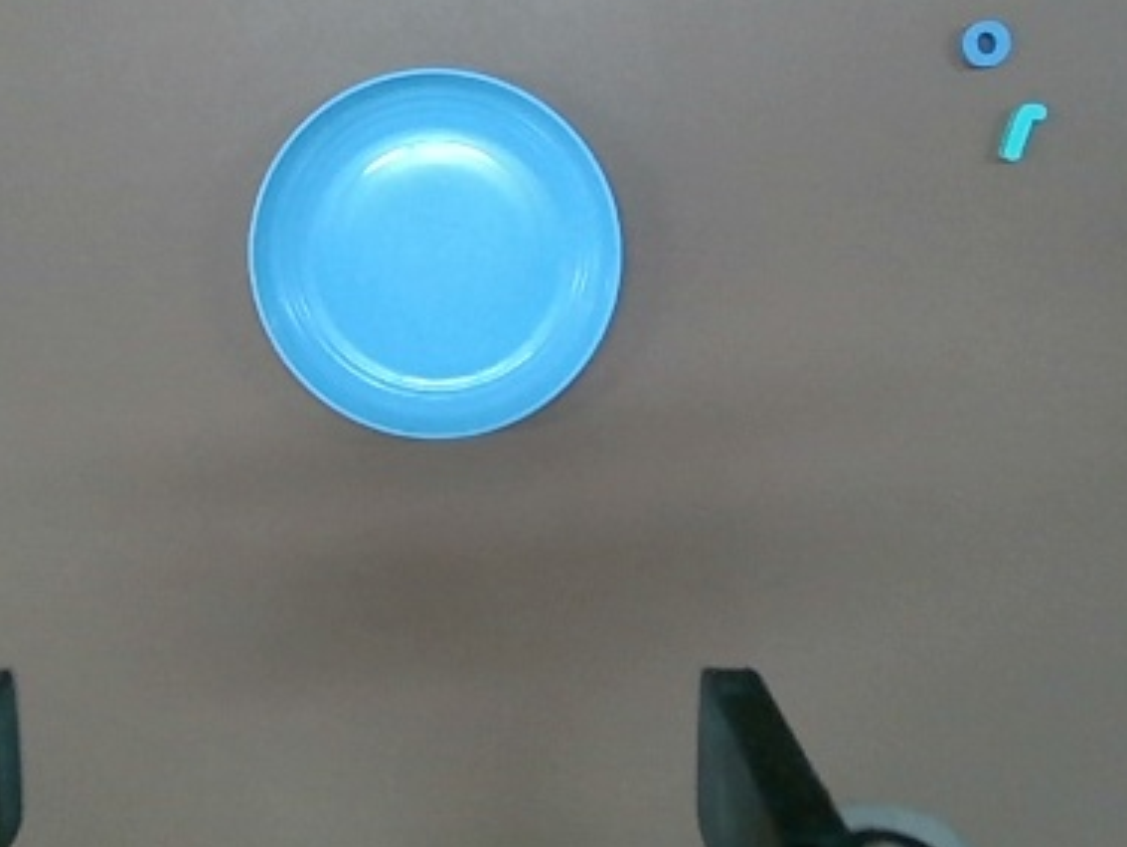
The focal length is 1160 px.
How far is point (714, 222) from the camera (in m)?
0.63
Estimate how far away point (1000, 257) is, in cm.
62.5
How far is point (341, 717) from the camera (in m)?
0.66
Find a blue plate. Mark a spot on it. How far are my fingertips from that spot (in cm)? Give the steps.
Where the fingertips would meet: at (363, 694), depth ≈ 16.4 cm
Blue plate: at (436, 252), depth ≈ 62.9 cm
Forward = object depth - fingertip depth = 62.9 - 16.4 = 46.5 cm
Right of the fingertips ≈ 1.1 cm
Down from the fingertips ≈ -6.5 cm
Distance = sqrt(forward^2 + right^2 + down^2) = sqrt(46.5^2 + 1.1^2 + (-6.5)^2) = 47.0 cm
